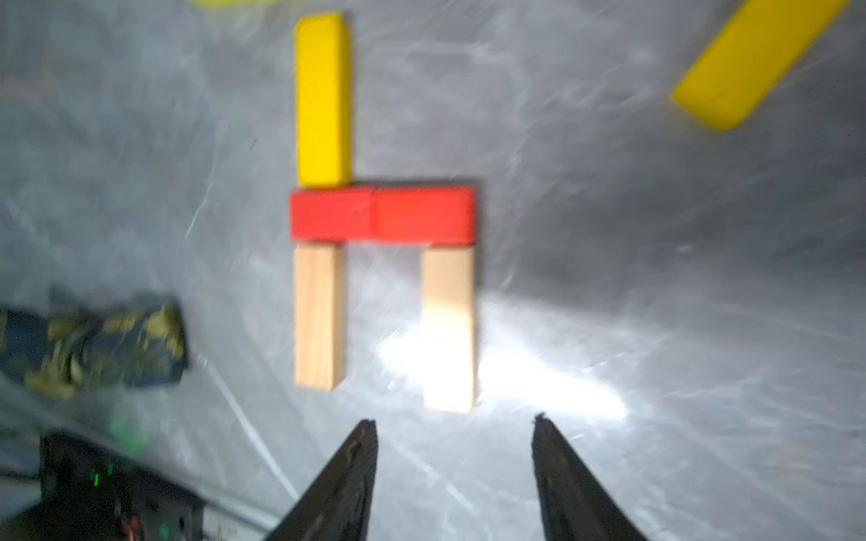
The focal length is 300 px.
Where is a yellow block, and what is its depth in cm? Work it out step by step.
Pixel: (323, 66)
Opposite edges: (297, 101), (349, 100)
Apparent size = √((349 - 297)² + (101 - 100)²) = 52 px
Actual size ≈ 3.3 cm
Distance = focal length × actual size / apparent size = 300 × 3.3 / 52 = 19.0 cm
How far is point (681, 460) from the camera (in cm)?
16.3
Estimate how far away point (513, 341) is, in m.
0.180
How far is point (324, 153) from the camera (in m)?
0.186
